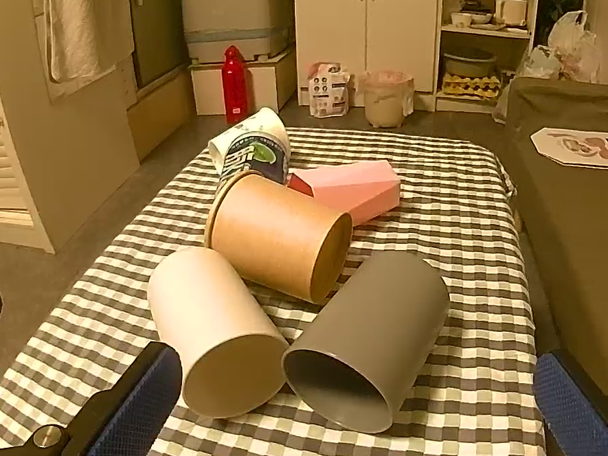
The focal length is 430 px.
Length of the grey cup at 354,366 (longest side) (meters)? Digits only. 0.117
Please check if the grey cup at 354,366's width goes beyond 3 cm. Yes
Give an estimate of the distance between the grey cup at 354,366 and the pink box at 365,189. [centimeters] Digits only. 21.3
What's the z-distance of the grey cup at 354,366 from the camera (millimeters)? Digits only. 199
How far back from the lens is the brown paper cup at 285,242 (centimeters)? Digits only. 28.9
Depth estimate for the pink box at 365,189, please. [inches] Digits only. 15.2
